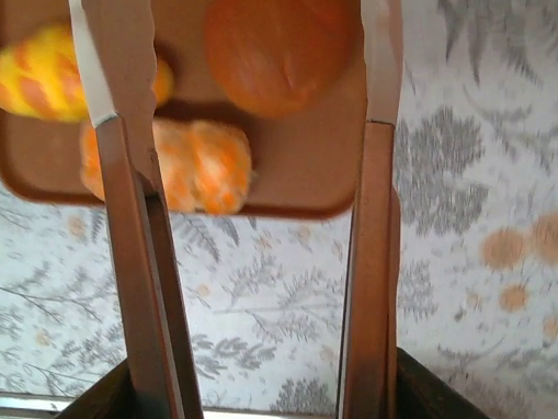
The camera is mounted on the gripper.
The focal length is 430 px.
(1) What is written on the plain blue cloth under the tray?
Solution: The surface under the tray isn't plain blue; it is whitish with a grey leafy pattern, and no writing is visible on it.
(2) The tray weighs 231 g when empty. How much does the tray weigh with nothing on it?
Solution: 231 g
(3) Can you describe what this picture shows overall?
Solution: Two gripper fingers reach in over a surface covered in a leafy, floral pattern. Beyond them is a brown tray holding a round orange-brown item, a yellow item with reddish-brown patches, and a lumpy orange item. The objects look slightly blurry.
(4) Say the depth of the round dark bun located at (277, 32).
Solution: 25.0 cm or so.
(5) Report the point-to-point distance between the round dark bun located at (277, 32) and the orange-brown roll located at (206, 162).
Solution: They're about 8.6 cm apart.
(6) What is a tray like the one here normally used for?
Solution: It is normally used for holding, carrying or serving food and other items.
